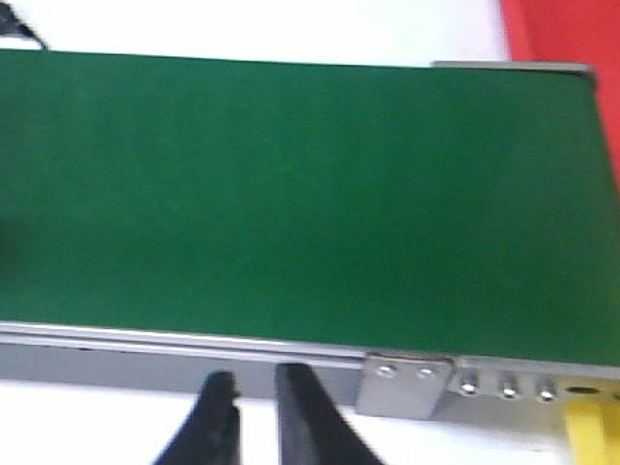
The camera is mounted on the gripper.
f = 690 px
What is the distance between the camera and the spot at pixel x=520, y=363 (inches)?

10.5 in

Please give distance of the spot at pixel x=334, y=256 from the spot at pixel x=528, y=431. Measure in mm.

124 mm

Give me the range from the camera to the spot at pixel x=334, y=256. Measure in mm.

289 mm

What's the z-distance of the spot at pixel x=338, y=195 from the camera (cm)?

30.5 cm

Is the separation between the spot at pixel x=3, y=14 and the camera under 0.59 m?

yes

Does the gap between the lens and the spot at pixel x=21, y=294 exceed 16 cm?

yes

